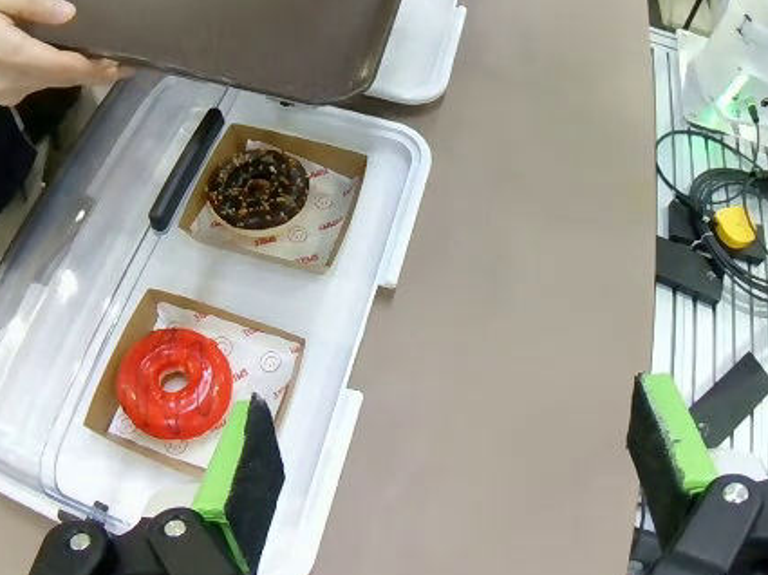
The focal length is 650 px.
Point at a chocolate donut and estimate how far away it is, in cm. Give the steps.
Position in the image: (257, 192)
Opposite edges: (208, 189), (308, 189)
Size in pixels = 308 - 208 = 100 px
Physical size ~ 9.3 cm
Depth = focal length * physical size / size in pixels = 650 * 9.3 / 100 = 60.5 cm
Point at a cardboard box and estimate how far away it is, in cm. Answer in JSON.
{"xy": [103, 404], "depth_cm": 46.8}
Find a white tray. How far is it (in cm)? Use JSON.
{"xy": [414, 75], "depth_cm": 72.3}
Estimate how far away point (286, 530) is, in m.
0.44
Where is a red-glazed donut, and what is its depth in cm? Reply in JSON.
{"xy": [165, 413], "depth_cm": 45.3}
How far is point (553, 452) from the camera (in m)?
0.51
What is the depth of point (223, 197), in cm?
58.3
